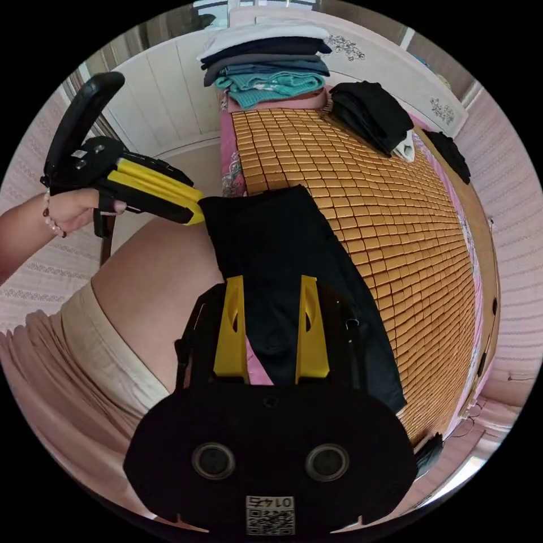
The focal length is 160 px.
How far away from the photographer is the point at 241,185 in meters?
0.28

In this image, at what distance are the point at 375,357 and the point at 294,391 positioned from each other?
28.0 centimetres

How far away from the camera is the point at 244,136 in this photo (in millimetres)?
295

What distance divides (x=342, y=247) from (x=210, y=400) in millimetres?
275

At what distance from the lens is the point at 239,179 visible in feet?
0.92

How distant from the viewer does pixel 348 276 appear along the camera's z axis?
252 mm

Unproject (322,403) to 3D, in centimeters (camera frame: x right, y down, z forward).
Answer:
(1.7, 4.3, 4.3)

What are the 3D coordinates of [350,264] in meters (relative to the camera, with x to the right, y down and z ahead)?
(0.133, -0.023, 0.255)

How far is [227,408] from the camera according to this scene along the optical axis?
0.04 metres

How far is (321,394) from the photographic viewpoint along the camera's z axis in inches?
1.79

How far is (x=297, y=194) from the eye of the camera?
0.861 ft

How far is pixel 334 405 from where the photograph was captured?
42mm

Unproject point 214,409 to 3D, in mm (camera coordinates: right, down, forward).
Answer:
(-20, 44, 41)

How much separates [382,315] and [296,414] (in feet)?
0.97

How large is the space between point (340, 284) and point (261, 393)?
0.23 metres

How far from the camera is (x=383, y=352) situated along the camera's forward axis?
238 mm
